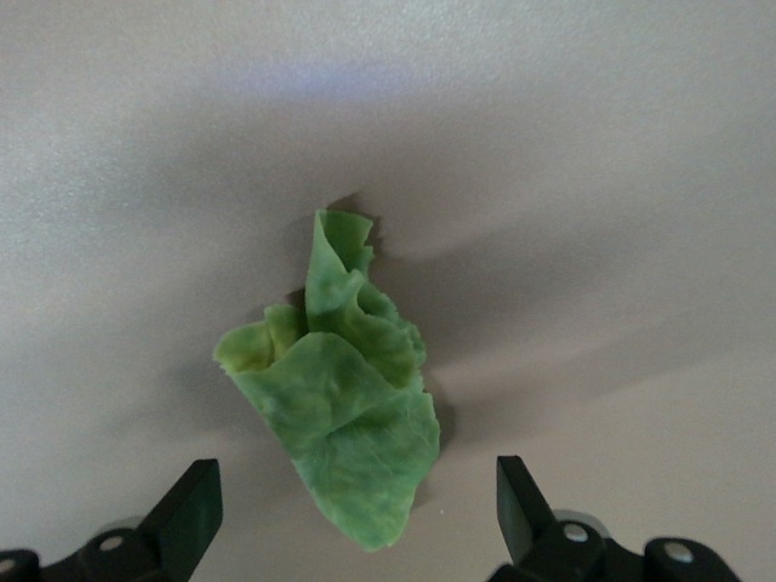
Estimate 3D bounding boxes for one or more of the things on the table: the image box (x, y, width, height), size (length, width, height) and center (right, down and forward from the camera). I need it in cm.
1. green lettuce leaf: [215, 211, 224, 341], [13.4, 5.8, 3.1], [-1.2, 4.4, 16.8] cm

